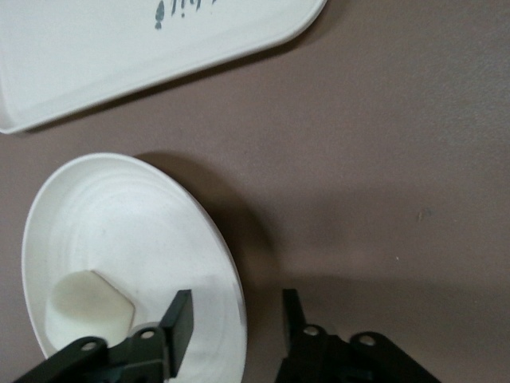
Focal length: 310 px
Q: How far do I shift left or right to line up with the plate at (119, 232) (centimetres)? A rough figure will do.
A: left 9
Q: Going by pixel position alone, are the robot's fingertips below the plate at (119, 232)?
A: yes
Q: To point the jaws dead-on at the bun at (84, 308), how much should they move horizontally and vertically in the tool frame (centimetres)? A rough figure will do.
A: left 11 / down 3
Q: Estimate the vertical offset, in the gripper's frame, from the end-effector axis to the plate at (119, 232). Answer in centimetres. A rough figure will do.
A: up 2
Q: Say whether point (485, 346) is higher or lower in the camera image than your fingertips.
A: lower
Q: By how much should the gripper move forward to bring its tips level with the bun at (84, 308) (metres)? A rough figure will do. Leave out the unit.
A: 0.05
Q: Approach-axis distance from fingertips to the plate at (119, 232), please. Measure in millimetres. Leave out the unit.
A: 67
